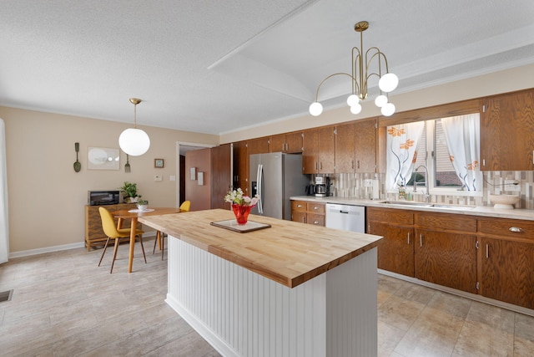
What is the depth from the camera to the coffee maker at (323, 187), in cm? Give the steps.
Edges: (322, 176), (322, 197)
Physical span parallel to the image plane ~ 34.9 cm
Span in pixels = 197 - 176 = 21 px
Focal length ~ 250 px
Distance from the camera = focal length * physical span / span in pixels = 250 * 34.9 / 21 = 415.5 cm
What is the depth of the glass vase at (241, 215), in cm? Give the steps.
Edges: (241, 204), (241, 225)
Physical span parallel to the image plane ~ 15.7 cm
Span in pixels = 225 - 204 = 21 px
Distance from the camera = focal length * physical span / span in pixels = 250 * 15.7 / 21 = 186.9 cm
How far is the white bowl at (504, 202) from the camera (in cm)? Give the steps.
Edges: (489, 197), (519, 199)
Physical span parallel to the image plane ~ 30.5 cm
Span in pixels = sqrt((519 - 489)**2 + (199 - 197)**2) = 30 px
Distance from the camera = focal length * physical span / span in pixels = 250 * 30.5 / 30 = 254.2 cm
